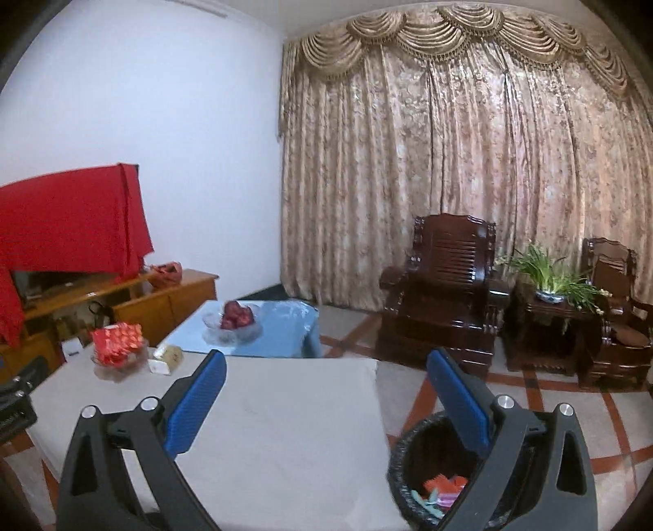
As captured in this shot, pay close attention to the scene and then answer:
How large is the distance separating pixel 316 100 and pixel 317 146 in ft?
2.003

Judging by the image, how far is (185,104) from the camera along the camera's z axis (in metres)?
1.508

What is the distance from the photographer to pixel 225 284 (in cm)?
229.9

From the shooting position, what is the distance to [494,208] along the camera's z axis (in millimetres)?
1712

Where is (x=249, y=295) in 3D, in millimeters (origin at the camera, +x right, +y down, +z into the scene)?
(-820, 186, 2594)

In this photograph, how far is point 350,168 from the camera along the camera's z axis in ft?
7.698

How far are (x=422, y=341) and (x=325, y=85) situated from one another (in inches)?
109.11

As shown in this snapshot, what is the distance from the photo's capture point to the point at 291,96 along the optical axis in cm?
246.1

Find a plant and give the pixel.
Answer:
(551, 278)

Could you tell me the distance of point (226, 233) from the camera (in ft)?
7.303

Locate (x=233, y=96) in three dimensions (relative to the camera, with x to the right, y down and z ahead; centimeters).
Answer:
(-94.7, -183.4, 192.0)

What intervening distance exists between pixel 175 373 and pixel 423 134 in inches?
95.19

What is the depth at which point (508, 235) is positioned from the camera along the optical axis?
5.471ft

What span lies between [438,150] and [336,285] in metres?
1.685

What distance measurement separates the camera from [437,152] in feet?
5.962

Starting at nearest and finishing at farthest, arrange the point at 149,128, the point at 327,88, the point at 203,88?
the point at 149,128
the point at 203,88
the point at 327,88

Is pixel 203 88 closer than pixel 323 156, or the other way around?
pixel 203 88

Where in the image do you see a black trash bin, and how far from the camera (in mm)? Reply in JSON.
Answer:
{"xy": [433, 470], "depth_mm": 483}

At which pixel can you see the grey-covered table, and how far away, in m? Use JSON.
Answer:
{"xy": [286, 429], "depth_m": 0.517}

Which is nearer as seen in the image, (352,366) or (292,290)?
(352,366)
